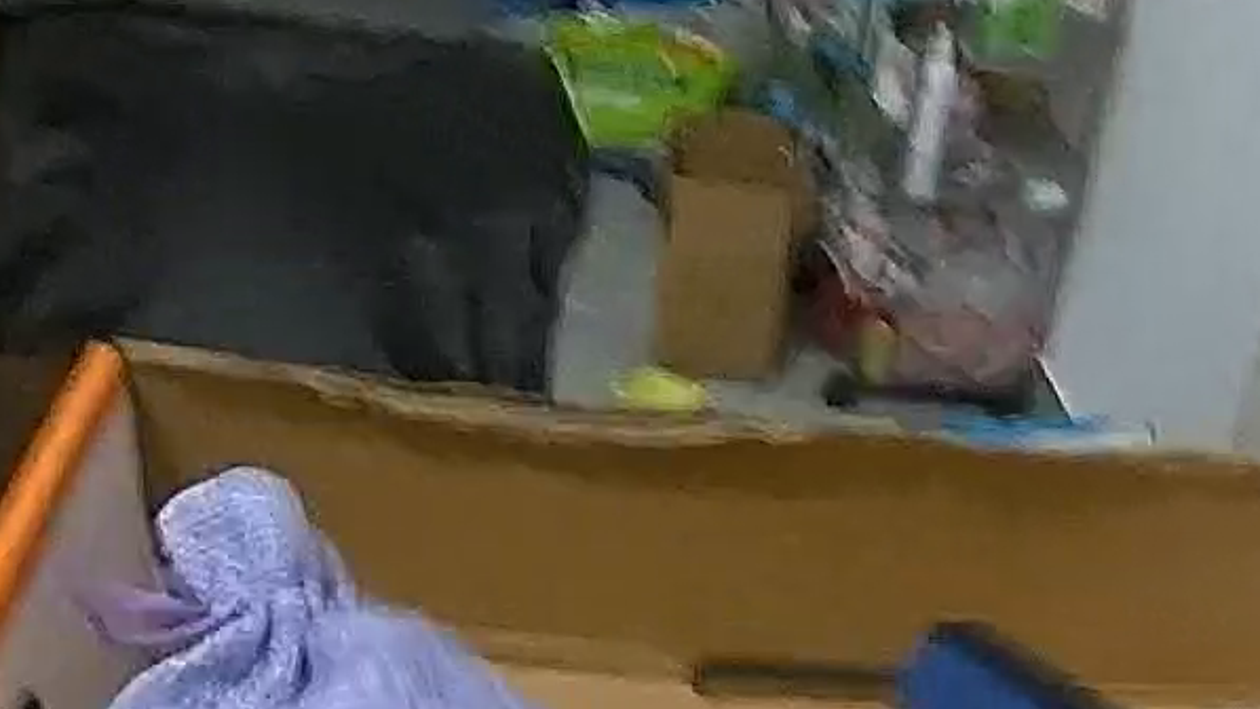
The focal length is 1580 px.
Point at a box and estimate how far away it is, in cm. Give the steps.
Location: (743, 199)
Opposite edges: (666, 239), (796, 254)
Size in the image = √((796 − 666)² + (254 − 239)²) = 131 px
True size ≈ 17.1 cm
Distance = focal length × true size / size in the image = 1580 × 17.1 / 131 = 206.2 cm
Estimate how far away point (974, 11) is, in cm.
176.0
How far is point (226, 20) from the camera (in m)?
1.191
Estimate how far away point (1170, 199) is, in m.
1.636
